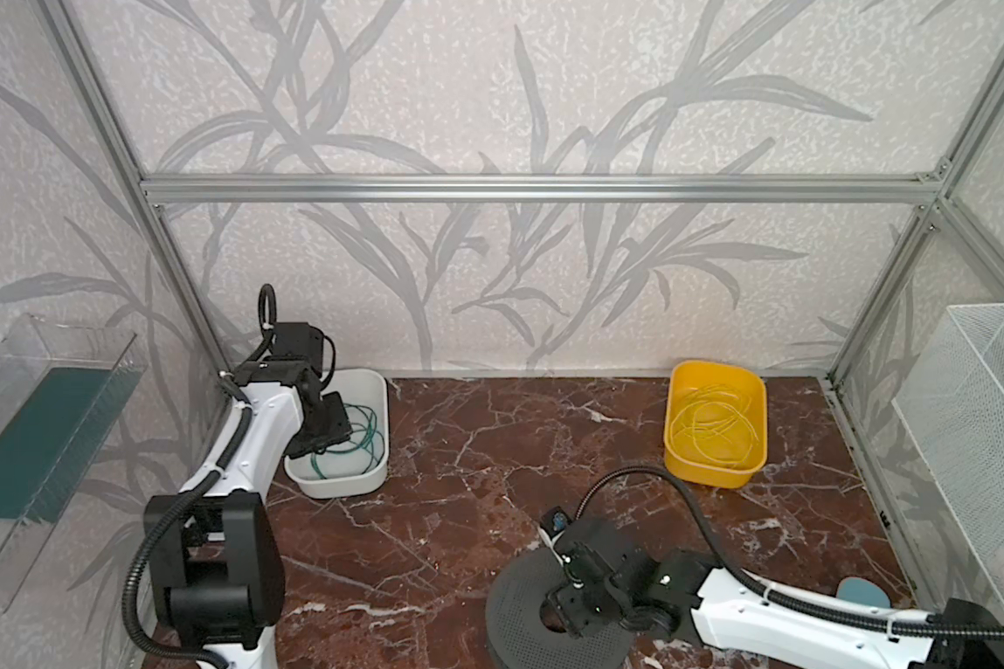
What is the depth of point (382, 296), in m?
1.149
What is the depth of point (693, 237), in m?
1.066
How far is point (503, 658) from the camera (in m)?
0.823
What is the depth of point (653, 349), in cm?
124.9
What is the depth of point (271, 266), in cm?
109.2
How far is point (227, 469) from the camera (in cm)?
57.6
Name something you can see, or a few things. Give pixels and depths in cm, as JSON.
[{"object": "yellow plastic bin", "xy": [715, 429], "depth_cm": 113.4}, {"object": "yellow cable coil", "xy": [719, 424], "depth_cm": 113.5}]
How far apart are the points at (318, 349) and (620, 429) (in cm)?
57.1
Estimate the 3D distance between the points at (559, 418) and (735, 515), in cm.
34.3
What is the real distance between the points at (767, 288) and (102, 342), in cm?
106.0
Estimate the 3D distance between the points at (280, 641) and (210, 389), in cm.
55.8
